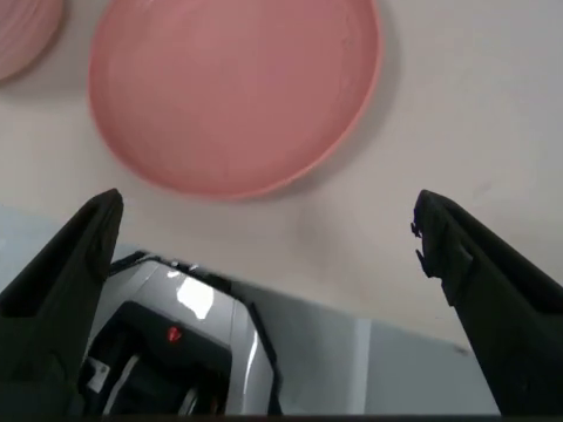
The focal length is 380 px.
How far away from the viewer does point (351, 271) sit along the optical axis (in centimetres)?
20.3

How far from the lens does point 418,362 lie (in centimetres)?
19.4

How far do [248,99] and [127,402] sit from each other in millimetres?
800

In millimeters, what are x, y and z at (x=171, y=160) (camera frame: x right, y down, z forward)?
(-67, -31, 227)

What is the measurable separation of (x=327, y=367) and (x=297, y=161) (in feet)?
2.679

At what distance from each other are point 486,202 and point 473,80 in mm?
67

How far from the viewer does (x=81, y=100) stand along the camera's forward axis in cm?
24.0

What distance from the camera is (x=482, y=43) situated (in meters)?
0.218

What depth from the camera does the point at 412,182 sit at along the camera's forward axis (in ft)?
0.682

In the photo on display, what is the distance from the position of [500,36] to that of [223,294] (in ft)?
2.178

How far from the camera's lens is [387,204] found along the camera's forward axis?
0.680ft

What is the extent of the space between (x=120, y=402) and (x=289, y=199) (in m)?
0.800

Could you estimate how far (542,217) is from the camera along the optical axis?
198 mm

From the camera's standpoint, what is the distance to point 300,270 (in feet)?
0.675

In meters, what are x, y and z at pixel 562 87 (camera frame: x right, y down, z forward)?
(0.143, -0.064, 0.209)

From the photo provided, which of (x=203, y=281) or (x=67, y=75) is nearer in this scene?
(x=67, y=75)

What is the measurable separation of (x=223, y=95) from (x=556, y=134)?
17.9 cm

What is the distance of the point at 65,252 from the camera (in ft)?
0.282

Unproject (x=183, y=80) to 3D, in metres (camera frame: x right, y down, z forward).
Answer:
(-0.062, -0.083, 0.236)

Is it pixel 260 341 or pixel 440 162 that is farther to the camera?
pixel 260 341

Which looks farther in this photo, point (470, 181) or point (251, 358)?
point (251, 358)
